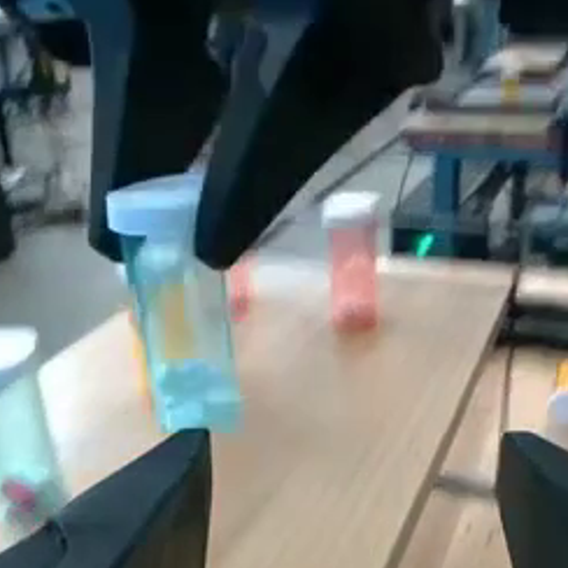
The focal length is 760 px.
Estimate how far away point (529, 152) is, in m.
1.57
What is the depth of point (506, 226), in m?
2.61
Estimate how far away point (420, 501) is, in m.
0.26
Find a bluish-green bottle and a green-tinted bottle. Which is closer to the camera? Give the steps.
Bluish-green bottle: at (180, 301), depth ≈ 17.1 cm
Green-tinted bottle: at (8, 417), depth ≈ 24.5 cm
Depths: 17.1 < 24.5
Closer: bluish-green bottle
